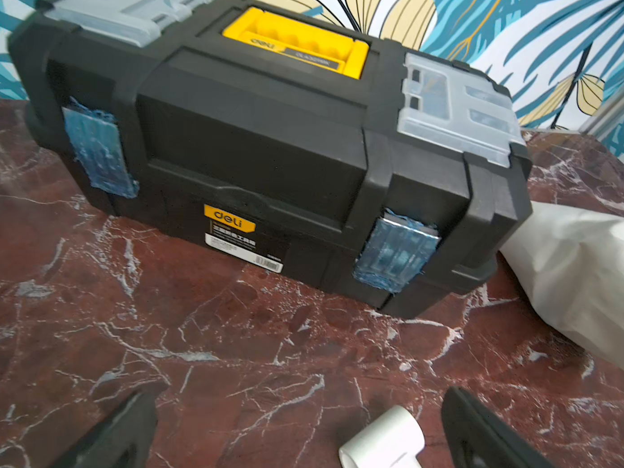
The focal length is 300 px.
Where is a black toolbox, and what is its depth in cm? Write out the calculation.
Pixel: (262, 139)
Endpoints: (10, 35), (521, 225)
Size in the image = √((521 - 10)² + (225 - 35)²) = 545 px
Actual size ≈ 37.9 cm
Distance from the camera = focal length · actual size / size in the image = 300 · 37.9 / 545 = 20.9 cm
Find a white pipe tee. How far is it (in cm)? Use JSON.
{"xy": [385, 455], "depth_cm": 22.3}
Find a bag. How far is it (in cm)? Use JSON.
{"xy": [613, 297], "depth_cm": 26.4}
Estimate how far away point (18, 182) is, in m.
0.351
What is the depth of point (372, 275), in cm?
25.8
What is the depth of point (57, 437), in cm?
22.6
